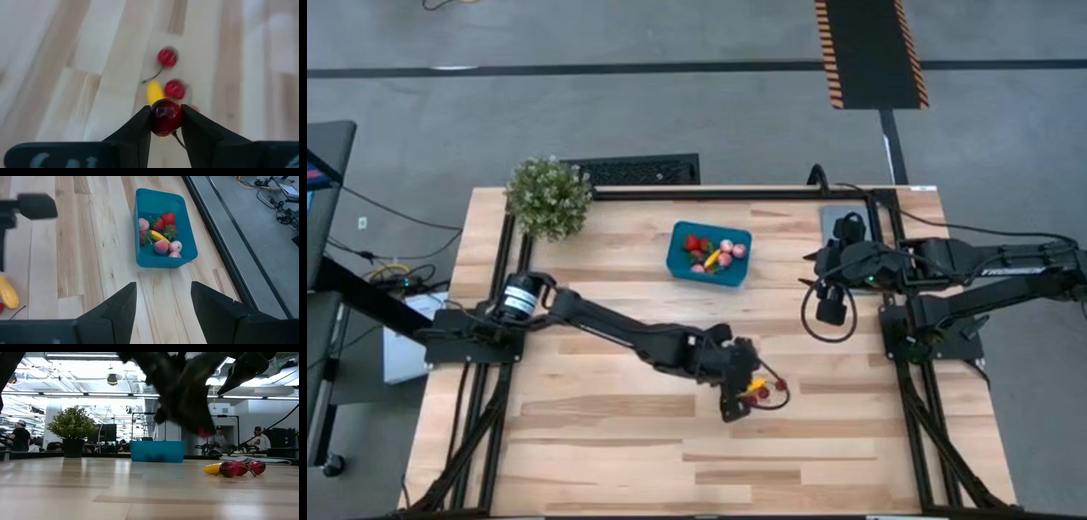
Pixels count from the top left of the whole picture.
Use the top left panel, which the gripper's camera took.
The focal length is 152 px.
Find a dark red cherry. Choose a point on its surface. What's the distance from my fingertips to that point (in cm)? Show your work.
Where the fingertips would meet: at (165, 111), depth: about 11.0 cm
Dark red cherry: at (164, 116), depth: about 9.3 cm
Ahead = object depth - fingertip depth = 9.3 - 11.0 = -1.7 cm
Right of the fingertips: about -0.2 cm
Down from the fingertips: about 0.0 cm
Total distance = sqrt(ahead^2 + right^2 + down^2) = sqrt((-1.7)^2 + (-0.2)^2 + 0.0^2) = 1.7 cm
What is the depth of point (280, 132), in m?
0.187
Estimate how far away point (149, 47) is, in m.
0.196
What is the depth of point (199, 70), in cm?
19.6
